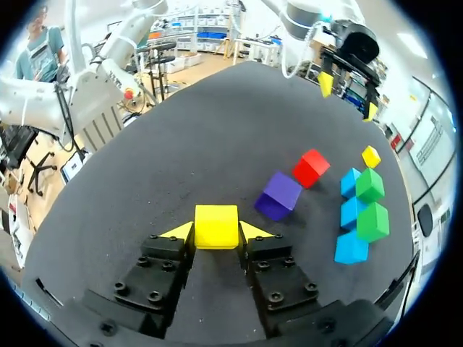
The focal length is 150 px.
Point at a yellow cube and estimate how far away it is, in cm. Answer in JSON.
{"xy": [215, 222], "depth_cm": 9.8}
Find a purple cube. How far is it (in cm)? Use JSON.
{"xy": [277, 202], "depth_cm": 11.7}
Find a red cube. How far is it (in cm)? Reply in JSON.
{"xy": [312, 165], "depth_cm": 14.5}
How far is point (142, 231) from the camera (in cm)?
11.9
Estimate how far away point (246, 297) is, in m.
0.093
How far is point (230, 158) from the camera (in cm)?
18.0
